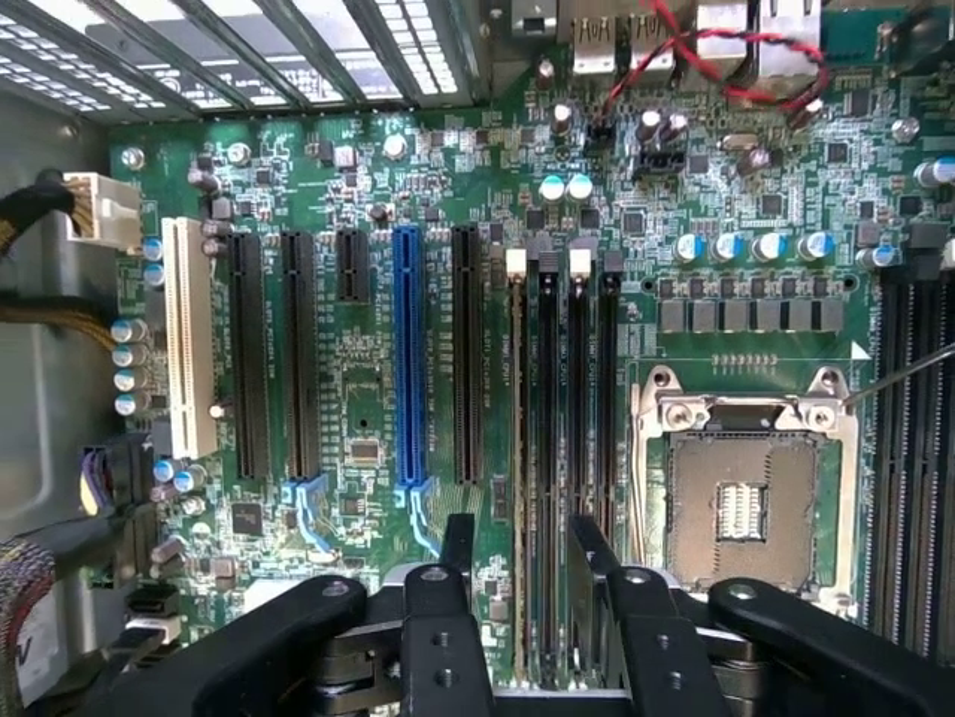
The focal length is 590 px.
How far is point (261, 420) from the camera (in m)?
0.22
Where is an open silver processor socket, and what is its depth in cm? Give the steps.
Pixel: (742, 501)
Edge pixels: (633, 484), (857, 490)
Size in the image = √((857 - 633)² + (490 - 484)²) = 224 px
Real size ≈ 7.7 cm
Depth = focal length × real size / size in the image = 590 × 7.7 / 224 = 20.3 cm
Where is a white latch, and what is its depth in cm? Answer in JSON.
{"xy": [518, 262], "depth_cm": 19.0}
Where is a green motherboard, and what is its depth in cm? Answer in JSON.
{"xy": [360, 405], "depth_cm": 21.9}
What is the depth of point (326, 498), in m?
0.22
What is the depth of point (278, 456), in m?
0.22
